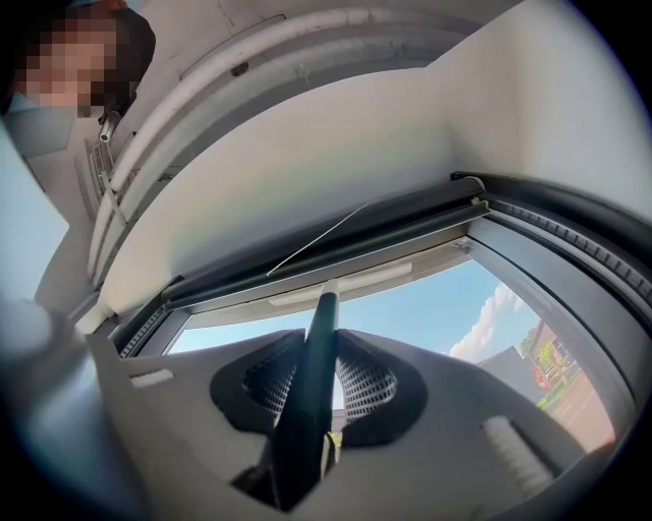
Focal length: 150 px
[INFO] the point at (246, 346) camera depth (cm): 7
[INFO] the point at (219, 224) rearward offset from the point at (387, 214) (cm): 11
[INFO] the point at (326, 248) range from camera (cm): 22
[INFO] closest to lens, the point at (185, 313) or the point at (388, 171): point at (388, 171)
